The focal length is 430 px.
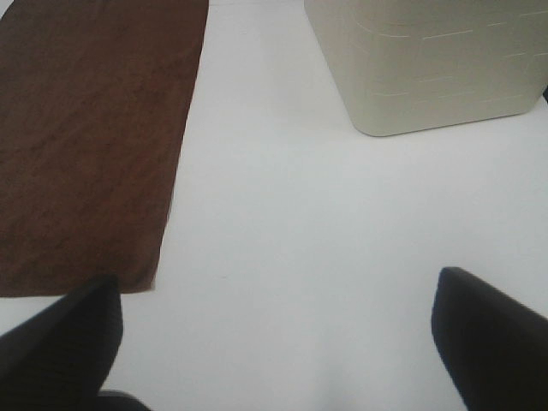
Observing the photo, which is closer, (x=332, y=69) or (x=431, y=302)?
(x=431, y=302)

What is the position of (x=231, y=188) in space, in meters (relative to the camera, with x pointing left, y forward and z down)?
(0.045, 0.448, -0.002)

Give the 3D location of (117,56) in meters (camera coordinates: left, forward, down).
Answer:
(0.217, 0.598, -0.185)

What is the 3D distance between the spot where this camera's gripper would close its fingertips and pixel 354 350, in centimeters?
24.6

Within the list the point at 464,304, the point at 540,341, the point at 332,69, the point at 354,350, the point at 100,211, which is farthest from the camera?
the point at 332,69

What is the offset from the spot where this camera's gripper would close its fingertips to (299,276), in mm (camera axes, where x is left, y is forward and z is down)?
(-22, 260, 45)

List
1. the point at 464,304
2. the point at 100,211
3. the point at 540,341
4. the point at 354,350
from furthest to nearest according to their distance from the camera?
the point at 100,211, the point at 354,350, the point at 464,304, the point at 540,341

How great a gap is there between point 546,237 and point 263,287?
262 mm

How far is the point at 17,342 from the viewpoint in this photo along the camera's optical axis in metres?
0.08

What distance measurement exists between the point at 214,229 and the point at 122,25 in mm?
404

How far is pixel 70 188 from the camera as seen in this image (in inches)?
17.85

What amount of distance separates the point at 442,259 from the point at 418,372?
104 millimetres

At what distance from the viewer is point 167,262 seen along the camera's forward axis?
15.62 inches

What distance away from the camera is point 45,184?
1.502ft

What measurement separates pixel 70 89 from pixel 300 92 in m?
0.29

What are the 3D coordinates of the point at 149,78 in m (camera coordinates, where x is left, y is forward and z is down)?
(0.164, 0.565, -0.148)

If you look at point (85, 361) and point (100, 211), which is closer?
point (85, 361)

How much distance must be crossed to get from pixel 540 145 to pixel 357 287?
0.876ft

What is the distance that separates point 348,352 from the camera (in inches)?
13.33

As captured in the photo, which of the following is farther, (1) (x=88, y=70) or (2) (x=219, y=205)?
(1) (x=88, y=70)

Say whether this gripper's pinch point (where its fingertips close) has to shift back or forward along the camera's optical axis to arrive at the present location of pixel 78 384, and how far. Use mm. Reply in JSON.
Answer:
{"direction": "back", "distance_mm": 24}

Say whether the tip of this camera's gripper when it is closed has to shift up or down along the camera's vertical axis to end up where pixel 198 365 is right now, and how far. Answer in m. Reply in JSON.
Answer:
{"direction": "down", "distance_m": 0.106}

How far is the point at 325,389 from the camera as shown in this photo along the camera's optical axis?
323 millimetres

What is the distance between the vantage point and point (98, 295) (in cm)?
10.5

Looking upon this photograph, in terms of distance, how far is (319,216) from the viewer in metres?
0.42

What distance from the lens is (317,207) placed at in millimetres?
427

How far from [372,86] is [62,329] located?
15.44 inches
